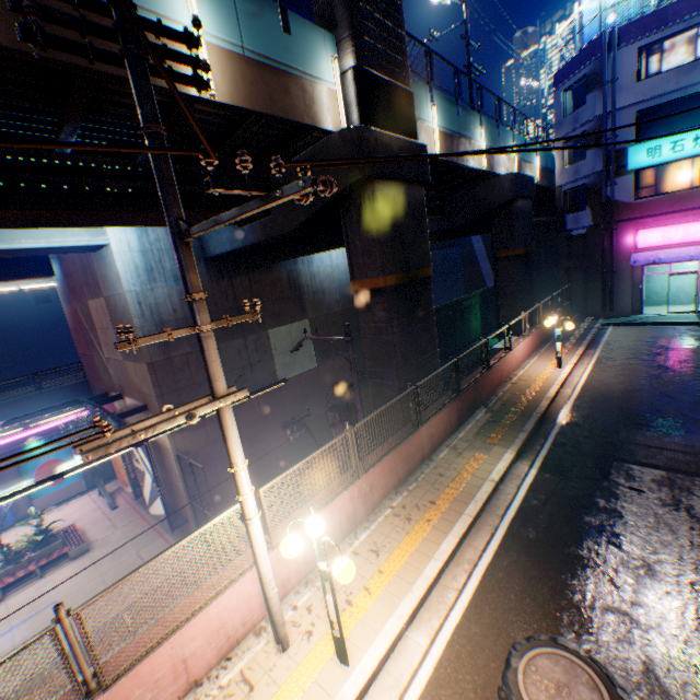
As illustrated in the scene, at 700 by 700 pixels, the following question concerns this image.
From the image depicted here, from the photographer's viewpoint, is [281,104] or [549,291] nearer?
[281,104]

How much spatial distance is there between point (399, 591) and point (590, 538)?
12.6 feet

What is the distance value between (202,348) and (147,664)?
4.20m

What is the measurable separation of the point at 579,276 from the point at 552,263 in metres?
35.1

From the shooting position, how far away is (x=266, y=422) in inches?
754

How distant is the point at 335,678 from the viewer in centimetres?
489

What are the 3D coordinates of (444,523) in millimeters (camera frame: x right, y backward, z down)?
(2001, -7402, 3666)

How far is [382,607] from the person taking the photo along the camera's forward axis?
228 inches

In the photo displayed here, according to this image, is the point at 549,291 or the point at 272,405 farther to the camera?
the point at 549,291

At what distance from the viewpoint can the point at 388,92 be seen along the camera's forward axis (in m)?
10.6

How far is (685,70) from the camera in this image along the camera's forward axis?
57.8 feet

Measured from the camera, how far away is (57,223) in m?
9.26

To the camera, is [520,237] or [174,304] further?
[520,237]

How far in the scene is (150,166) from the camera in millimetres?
9281

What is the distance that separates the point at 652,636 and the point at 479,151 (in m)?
7.02

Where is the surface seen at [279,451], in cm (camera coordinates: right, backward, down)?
(-401, -1989, 575)

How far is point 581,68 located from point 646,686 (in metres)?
28.2

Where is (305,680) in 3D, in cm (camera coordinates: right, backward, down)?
(-62, -492, 465)

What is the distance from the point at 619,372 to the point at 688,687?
483 inches

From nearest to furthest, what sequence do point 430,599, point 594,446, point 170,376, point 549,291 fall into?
point 430,599 < point 594,446 < point 170,376 < point 549,291

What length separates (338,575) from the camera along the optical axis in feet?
14.1

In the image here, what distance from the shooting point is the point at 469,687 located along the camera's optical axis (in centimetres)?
473

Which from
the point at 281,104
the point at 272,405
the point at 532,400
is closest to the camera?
the point at 281,104
